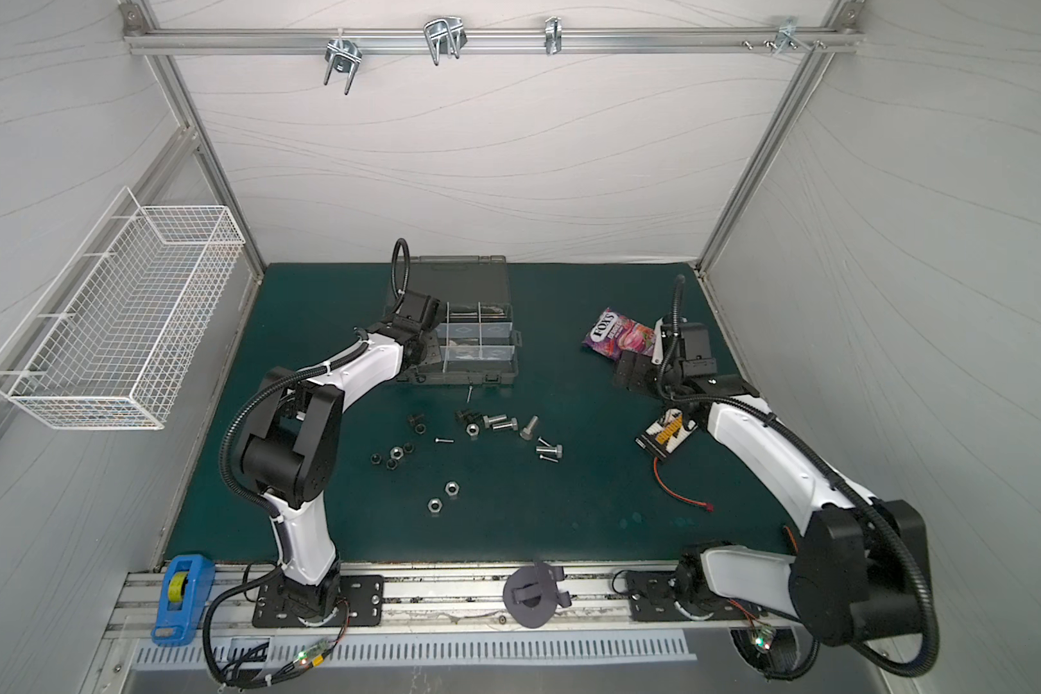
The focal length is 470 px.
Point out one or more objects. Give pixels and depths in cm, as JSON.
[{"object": "purple Fox's candy bag", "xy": [613, 334], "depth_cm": 106.8}, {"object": "white slotted cable duct", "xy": [163, 655], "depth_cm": 70.6}, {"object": "silver hex bolt pair", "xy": [545, 449], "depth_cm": 91.8}, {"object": "white wire basket", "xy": [117, 337], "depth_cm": 70.3}, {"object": "black screws pile", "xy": [466, 414], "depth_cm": 95.6}, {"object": "black round cap", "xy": [531, 596], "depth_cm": 73.9}]
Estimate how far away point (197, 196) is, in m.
1.007
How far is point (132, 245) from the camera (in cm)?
75.5
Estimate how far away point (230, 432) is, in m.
0.464
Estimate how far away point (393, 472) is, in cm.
89.4
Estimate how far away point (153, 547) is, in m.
0.846
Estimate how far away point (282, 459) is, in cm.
50.0
